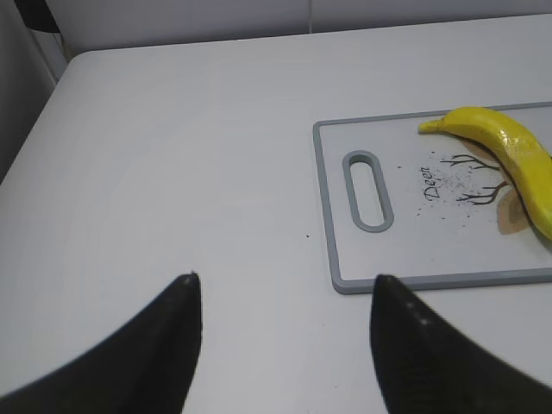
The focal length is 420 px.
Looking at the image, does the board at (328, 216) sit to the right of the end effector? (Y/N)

Y

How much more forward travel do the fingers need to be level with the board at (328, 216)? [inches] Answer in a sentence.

Looking down the gripper's axis, the fingertips are behind the board at (328, 216) by 11.3 inches.

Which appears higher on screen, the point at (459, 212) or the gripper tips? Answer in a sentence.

In the picture, the point at (459, 212) appears higher than the gripper tips.

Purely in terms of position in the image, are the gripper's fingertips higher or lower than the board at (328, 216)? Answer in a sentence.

In the image, the gripper's fingertips appear lower than the board at (328, 216).

